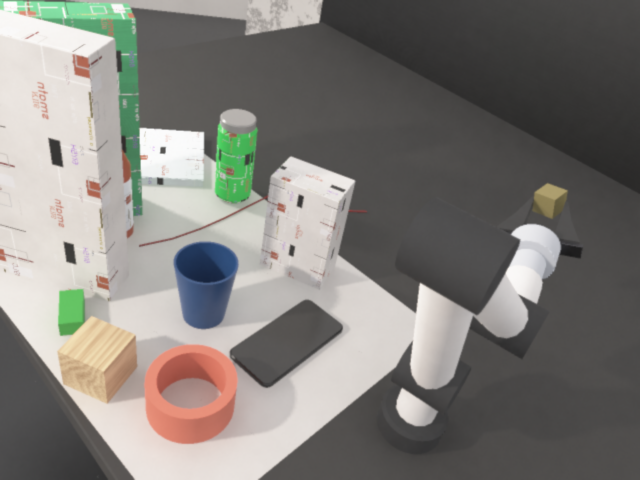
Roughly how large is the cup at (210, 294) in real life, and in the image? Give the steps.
Real size: about 11.1 cm
Edges: (202, 241), (216, 325)
Size in the image = sqrt((216 - 202)^2 + (325 - 241)^2) = 85 px
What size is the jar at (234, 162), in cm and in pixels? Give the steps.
Real size: about 15.4 cm
Edges: (232, 202), (239, 109)
Size in the image = sqrt((239 - 232)^2 + (202 - 109)^2) = 93 px
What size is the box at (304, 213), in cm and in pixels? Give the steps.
Real size: about 16.9 cm
Edges: (290, 276), (316, 166)
Size in the image = sqrt((316 - 290)^2 + (276 - 166)^2) = 113 px
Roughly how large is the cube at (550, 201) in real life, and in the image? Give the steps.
Real size: about 4.2 cm
Edges: (534, 195), (563, 206)
Size in the image = sqrt((563 - 534)^2 + (206 - 195)^2) = 31 px
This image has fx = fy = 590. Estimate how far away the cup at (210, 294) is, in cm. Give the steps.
Distance from the camera = focal length * real size / size in the image = 590 * 11.1 / 85 = 77.0 cm
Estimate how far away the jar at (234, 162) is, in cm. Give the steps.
Distance from the camera = focal length * real size / size in the image = 590 * 15.4 / 93 = 97.7 cm
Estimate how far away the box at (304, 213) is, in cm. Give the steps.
Distance from the camera = focal length * real size / size in the image = 590 * 16.9 / 113 = 88.2 cm
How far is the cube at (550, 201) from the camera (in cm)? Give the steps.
Distance from the camera = focal length * real size / size in the image = 590 * 4.2 / 31 = 79.9 cm
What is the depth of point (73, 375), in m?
0.663
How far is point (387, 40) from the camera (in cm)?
159.3
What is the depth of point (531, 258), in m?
0.707
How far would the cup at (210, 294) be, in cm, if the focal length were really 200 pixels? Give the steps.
Distance from the camera = focal length * real size / size in the image = 200 * 11.1 / 85 = 26.1 cm
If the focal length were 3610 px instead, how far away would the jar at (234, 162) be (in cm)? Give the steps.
Distance from the camera = focal length * real size / size in the image = 3610 * 15.4 / 93 = 597.8 cm
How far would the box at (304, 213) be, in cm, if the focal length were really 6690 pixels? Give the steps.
Distance from the camera = focal length * real size / size in the image = 6690 * 16.9 / 113 = 1000.5 cm
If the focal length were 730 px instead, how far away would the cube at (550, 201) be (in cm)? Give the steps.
Distance from the camera = focal length * real size / size in the image = 730 * 4.2 / 31 = 98.9 cm
